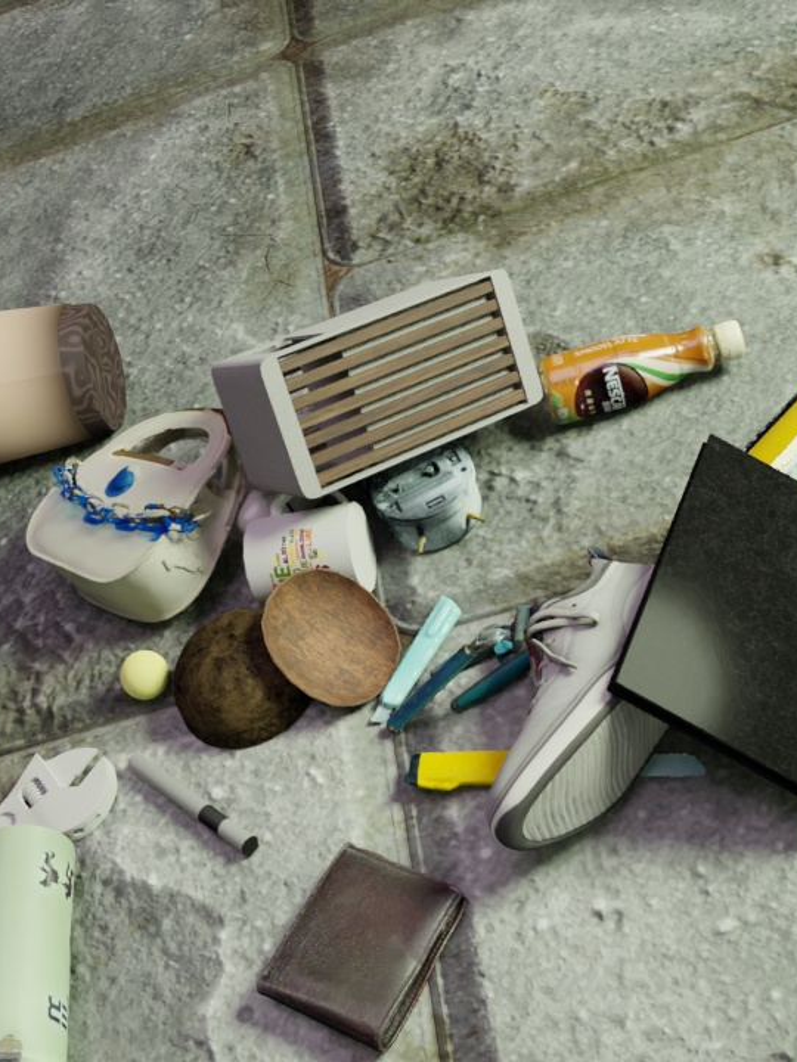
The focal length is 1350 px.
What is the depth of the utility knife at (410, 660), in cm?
104.3
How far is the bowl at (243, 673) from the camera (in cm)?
107.3
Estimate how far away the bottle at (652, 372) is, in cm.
113.3
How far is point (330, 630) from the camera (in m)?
1.039
